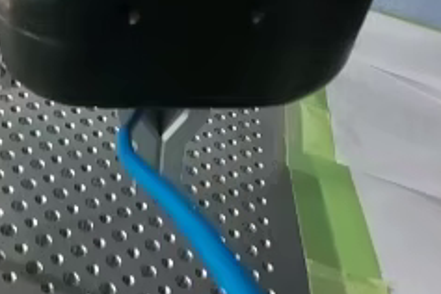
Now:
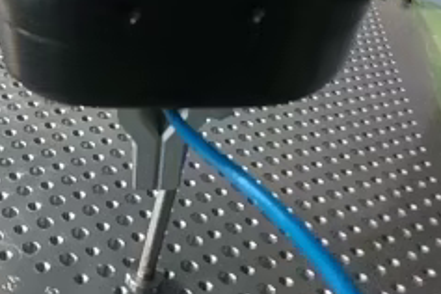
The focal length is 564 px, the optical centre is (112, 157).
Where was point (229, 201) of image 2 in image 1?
[63, 168]
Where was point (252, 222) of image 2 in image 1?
[80, 188]
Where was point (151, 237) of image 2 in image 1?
out of view
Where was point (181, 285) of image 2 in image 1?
out of view
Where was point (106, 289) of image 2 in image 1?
out of view
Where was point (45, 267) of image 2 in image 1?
out of view
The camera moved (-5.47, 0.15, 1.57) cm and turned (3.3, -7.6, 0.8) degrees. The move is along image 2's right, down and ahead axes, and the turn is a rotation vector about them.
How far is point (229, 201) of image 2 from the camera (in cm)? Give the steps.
Match in image 1: (63, 168)
Lens distortion: small
Corrected for the turn = (63, 168) rotated by (-3.3, 7.6, -0.8) degrees = (138, 201)
Shift in x = 138 - 229 = -91 px
Pixels from centre = 138 - 112 = 26 px
Depth = (focal length · move right - pixels from centre · move ahead) / shift = (564 · (-5.47) - 26 · 1.57) / (-91) = (-3085.08 - 40.82) / (-91) = -3125.9 / (-91) = 34.4 cm
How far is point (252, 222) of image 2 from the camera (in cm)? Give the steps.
Match in image 1: (80, 188)
Lens distortion: small
Corrected for the turn = (80, 188) rotated by (-3.3, 7.6, -0.8) degrees = (156, 221)
Shift in x = 156 - 252 = -96 px
Pixels from centre = 156 - 112 = 44 px
Depth = (focal length · move right - pixels from centre · move ahead) / shift = (564 · (-5.47) - 44 · 1.57) / (-96) = (-3085.08 - 69.08) / (-96) = -3154.16 / (-96) = 32.9 cm
